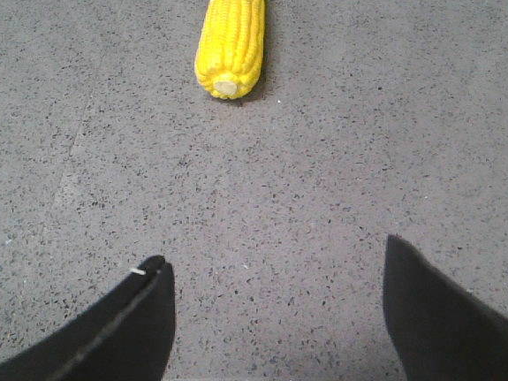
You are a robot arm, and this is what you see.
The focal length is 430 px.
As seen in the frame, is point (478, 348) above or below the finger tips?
below

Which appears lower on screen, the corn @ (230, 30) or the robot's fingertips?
the robot's fingertips

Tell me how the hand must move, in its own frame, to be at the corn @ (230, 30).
left by 3.8 cm; up by 5.1 cm; forward by 25.1 cm

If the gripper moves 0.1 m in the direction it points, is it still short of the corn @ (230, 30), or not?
yes

